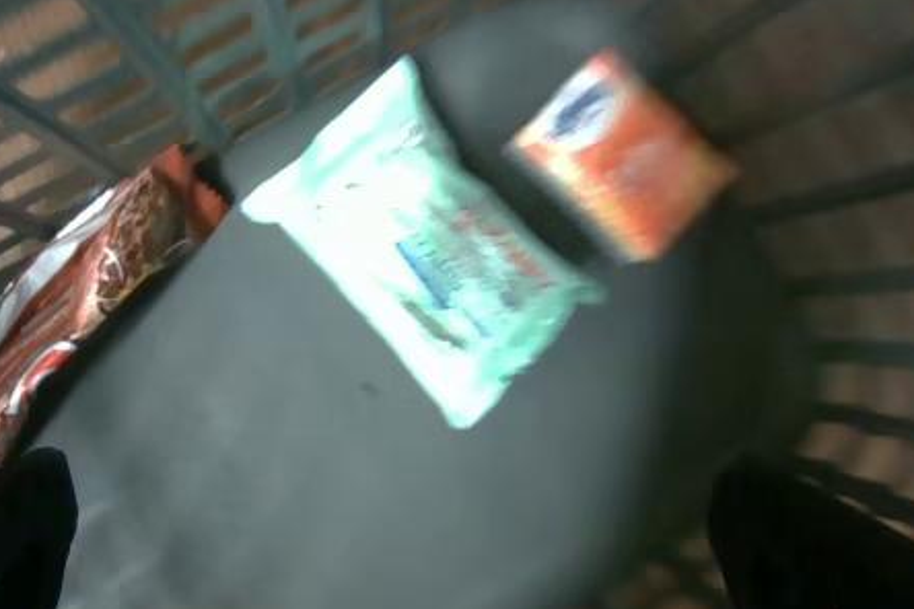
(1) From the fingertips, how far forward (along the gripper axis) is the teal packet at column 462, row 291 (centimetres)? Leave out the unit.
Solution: 15.0
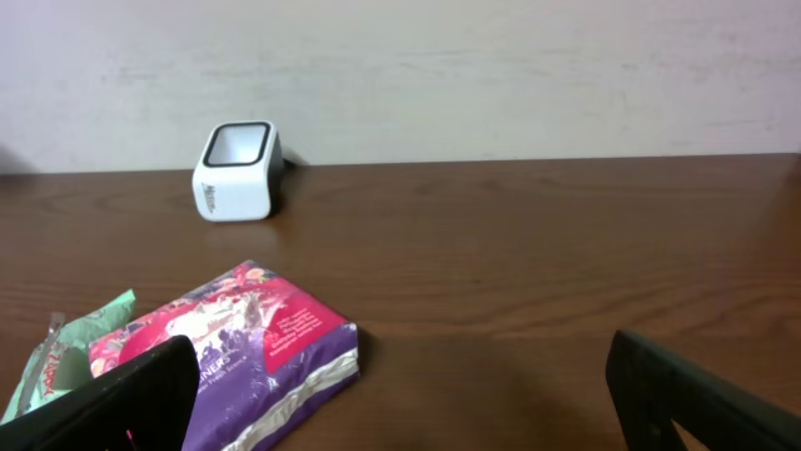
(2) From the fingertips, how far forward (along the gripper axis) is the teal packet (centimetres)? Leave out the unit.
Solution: 11.3
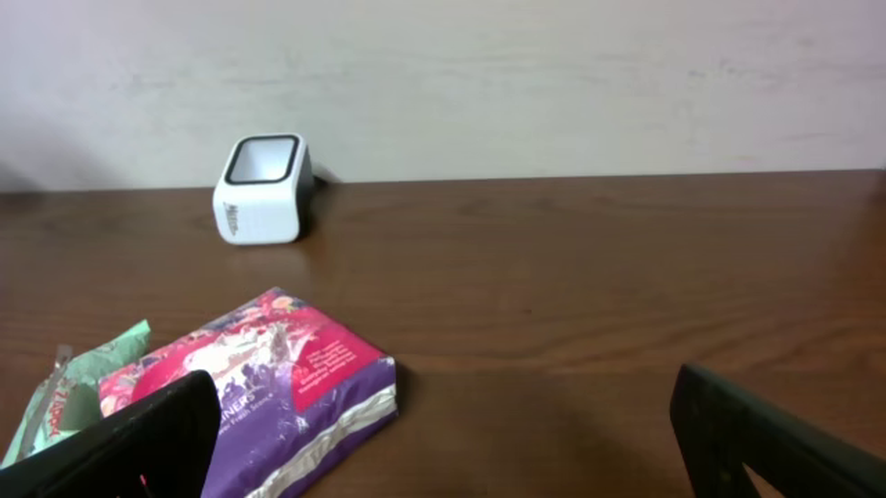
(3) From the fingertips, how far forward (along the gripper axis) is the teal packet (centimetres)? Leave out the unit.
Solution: 11.4
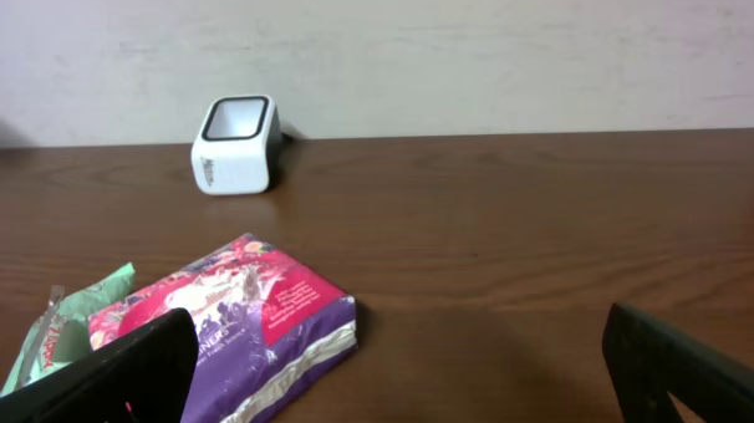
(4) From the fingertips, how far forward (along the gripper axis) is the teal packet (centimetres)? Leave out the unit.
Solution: 11.5
